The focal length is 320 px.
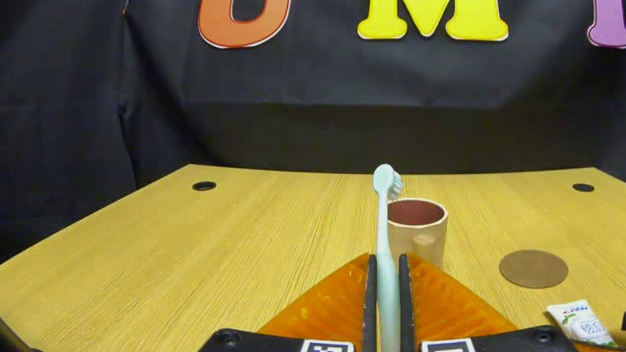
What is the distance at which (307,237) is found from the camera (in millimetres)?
455

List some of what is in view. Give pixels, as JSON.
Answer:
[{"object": "toothpaste", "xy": [578, 322]}, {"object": "pale toothbrush", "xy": [385, 229]}]

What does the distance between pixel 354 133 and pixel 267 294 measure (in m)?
0.459

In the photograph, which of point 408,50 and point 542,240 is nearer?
point 542,240

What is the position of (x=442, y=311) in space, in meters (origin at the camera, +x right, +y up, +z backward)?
(0.036, -0.049, -0.083)

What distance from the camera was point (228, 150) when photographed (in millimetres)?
793

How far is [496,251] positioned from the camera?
355 mm

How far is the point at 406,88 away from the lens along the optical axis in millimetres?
612

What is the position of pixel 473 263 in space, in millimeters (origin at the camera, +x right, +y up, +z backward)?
(190, -130, -341)

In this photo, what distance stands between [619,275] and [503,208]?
0.841 feet

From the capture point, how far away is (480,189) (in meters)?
0.560

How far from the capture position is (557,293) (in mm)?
247

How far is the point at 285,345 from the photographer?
2.64 inches

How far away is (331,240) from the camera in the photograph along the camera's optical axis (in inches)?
17.42

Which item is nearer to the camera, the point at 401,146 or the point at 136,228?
the point at 136,228

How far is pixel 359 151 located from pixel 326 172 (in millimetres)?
102

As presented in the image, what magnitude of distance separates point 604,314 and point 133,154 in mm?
1068

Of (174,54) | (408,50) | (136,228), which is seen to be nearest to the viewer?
(136,228)
